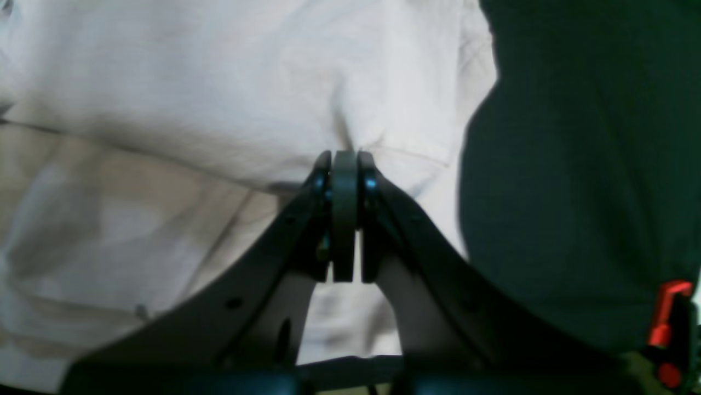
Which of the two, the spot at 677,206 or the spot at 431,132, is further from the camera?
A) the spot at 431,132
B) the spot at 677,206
B) the spot at 677,206
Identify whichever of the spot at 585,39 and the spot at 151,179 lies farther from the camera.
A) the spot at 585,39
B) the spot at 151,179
A) the spot at 585,39
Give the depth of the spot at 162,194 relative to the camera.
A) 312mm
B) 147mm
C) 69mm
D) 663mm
B) 147mm
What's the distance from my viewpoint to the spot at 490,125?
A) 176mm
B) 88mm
A) 176mm
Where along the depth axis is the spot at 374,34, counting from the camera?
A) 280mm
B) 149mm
B) 149mm
